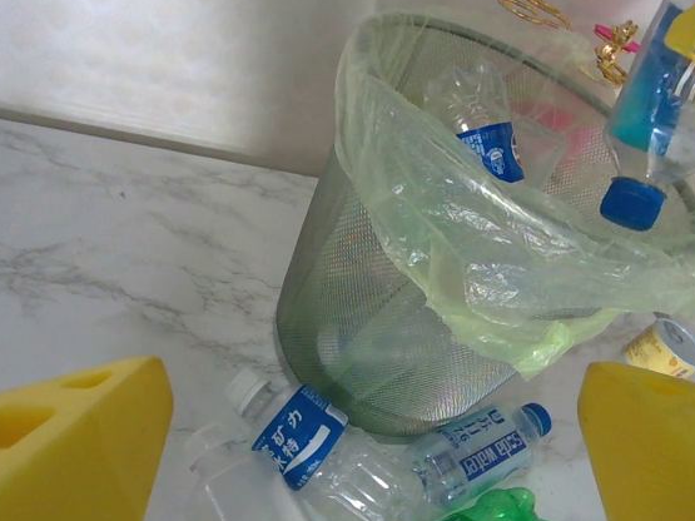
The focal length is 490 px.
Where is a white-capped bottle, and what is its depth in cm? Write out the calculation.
Location: (289, 428)
Opposite edges: (297, 490), (347, 426)
Size in the image = √((347 − 297)² + (490 − 426)²) = 81 px
Physical size ≈ 5.5 cm
Distance from the camera = focal length × physical size / size in the image = 490 × 5.5 / 81 = 33.3 cm
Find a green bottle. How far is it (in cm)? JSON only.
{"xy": [497, 517], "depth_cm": 36.4}
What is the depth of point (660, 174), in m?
0.277
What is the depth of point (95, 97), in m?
0.548
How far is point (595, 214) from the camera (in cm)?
40.7
